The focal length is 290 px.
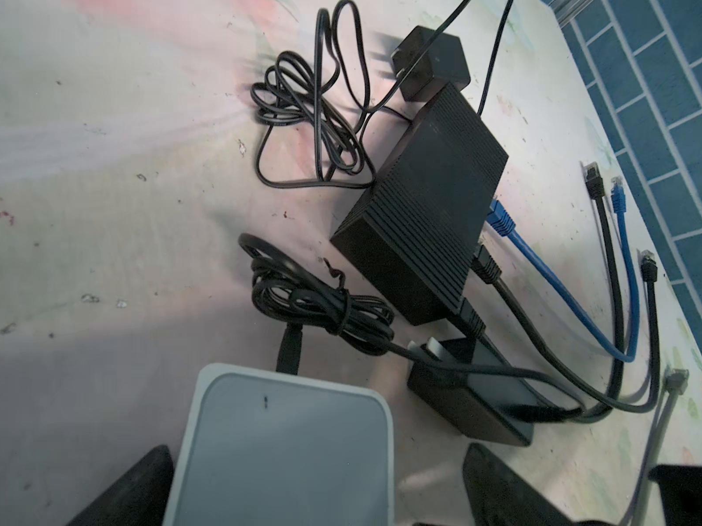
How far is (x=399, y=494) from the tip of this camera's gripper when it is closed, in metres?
0.071

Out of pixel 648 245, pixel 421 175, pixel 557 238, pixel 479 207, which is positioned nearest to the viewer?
pixel 421 175

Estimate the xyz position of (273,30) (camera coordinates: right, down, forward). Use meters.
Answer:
(-0.046, -0.126, 0.178)

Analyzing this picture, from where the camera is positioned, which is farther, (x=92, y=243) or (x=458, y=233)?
(x=458, y=233)

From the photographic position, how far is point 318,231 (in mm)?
152

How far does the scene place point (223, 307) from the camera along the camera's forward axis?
0.372ft

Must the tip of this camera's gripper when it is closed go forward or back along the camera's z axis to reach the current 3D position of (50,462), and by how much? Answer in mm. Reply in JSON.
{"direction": "back", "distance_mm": 17}

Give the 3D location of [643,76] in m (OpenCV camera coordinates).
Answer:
(0.464, -0.277, 0.562)

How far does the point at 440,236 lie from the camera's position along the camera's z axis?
16.3cm

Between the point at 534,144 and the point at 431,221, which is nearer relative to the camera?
the point at 431,221

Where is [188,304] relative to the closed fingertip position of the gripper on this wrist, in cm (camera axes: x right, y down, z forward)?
(-5.1, -4.3, 1.7)

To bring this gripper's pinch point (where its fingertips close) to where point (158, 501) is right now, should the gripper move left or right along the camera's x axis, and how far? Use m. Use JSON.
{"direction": "left", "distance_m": 0.042}

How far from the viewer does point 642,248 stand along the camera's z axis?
0.464 m

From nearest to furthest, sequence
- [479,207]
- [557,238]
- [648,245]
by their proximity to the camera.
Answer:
1. [479,207]
2. [557,238]
3. [648,245]

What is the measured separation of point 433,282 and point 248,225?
0.091m

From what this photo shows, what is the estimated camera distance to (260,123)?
6.01 inches

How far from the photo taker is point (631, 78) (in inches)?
22.52

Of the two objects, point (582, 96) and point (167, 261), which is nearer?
point (167, 261)

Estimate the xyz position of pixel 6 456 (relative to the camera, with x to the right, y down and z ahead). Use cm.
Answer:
(-9.6, 5.0, 6.7)

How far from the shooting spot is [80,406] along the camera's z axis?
80 mm

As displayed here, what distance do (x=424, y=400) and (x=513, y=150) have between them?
264 mm

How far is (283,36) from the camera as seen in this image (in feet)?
0.595

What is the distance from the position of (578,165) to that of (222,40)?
436 millimetres

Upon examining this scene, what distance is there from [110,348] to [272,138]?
0.115 meters

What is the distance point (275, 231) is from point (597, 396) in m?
0.279

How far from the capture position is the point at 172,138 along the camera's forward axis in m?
0.124

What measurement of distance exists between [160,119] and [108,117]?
0.061ft
